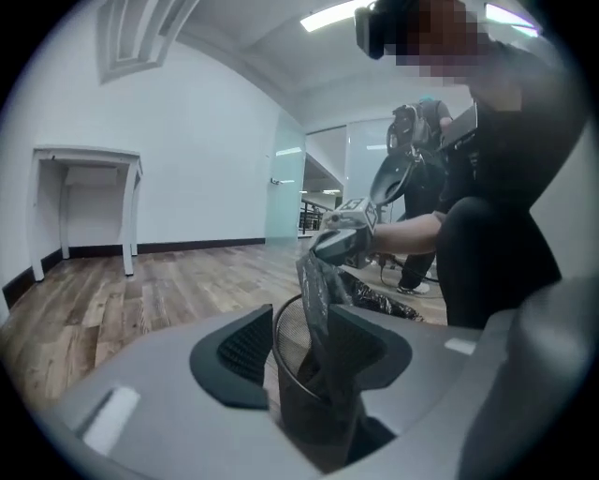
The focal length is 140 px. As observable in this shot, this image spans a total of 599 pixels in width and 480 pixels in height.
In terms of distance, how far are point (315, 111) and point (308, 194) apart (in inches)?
88.35

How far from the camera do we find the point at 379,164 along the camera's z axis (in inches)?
80.00

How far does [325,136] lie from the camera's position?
2.827 meters

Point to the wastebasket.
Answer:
(287,350)

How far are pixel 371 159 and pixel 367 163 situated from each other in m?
0.093

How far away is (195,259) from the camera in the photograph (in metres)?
1.146

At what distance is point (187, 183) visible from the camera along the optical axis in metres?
1.278

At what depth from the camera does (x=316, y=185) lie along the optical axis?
13.661 feet

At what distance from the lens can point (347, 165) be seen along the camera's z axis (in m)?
2.349

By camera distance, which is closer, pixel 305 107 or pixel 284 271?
pixel 284 271

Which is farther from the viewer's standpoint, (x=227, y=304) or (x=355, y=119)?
(x=355, y=119)

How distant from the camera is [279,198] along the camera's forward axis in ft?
8.195

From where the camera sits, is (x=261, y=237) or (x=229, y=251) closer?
(x=229, y=251)

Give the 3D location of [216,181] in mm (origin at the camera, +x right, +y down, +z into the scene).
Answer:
(-1016, -703, 1556)

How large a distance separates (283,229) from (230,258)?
1.440 metres

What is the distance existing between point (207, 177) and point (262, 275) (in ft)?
4.465

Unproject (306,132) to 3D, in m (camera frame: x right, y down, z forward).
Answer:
(0.189, -2.349, 2.731)

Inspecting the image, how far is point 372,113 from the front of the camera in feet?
6.262
